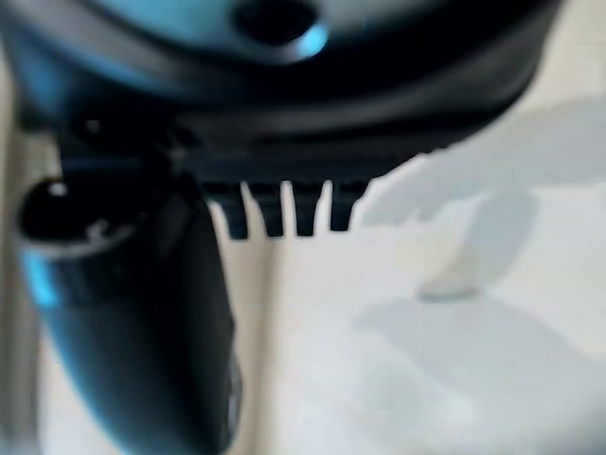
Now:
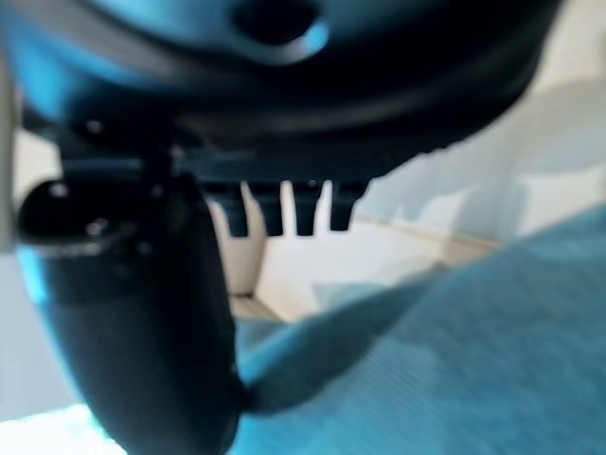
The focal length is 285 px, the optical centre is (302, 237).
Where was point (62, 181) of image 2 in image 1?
on the gripper
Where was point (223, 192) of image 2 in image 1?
on the gripper
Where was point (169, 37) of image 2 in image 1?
on the gripper
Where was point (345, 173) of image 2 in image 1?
on the gripper
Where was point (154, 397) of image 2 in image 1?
on the gripper
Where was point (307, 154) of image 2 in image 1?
on the gripper
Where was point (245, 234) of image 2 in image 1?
on the gripper
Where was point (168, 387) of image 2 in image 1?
on the gripper
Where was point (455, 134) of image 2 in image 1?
on the gripper
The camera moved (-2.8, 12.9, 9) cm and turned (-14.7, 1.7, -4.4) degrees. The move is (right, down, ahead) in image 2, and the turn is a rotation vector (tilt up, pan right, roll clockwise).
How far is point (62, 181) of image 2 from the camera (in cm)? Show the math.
Same point in image 1: it moves with the camera, so can't triangulate
Estimated depth ≈ 5.5 cm
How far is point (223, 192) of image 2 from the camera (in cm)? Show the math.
Same point in image 1: it moves with the camera, so can't triangulate
Estimated depth ≈ 12.0 cm
